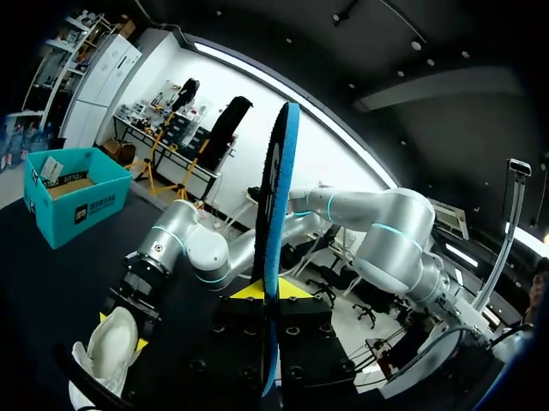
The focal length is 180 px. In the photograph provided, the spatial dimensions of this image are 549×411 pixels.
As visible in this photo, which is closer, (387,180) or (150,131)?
(150,131)

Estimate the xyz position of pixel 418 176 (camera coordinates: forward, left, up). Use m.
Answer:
(3.132, -3.349, 0.769)

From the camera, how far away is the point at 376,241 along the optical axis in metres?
0.268

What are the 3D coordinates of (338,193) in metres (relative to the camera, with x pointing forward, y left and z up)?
(0.447, -0.170, 0.042)

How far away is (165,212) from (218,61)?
3.580 metres

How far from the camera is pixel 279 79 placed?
2367 mm

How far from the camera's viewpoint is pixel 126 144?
2.292 m

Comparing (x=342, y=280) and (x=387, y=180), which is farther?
(x=387, y=180)

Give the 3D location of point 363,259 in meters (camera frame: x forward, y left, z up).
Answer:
(0.274, -0.154, -0.085)

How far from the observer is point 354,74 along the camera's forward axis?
82.83 inches

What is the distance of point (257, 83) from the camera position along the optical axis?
8.896 feet

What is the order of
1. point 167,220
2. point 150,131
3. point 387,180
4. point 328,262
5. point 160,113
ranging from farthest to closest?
point 328,262 > point 387,180 > point 160,113 > point 150,131 > point 167,220

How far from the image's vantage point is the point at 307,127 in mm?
3048

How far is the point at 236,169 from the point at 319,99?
1.891 m

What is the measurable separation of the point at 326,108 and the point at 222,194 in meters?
2.334

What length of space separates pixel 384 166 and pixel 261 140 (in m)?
2.423

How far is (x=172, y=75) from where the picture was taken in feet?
7.748

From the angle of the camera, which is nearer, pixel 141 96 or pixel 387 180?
pixel 141 96

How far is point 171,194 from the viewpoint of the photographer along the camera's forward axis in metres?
2.583

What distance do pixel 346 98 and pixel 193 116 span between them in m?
2.709

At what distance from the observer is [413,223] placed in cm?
23.8

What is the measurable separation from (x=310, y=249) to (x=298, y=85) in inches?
102.62

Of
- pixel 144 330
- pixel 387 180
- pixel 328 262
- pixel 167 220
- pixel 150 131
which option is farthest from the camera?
pixel 328 262
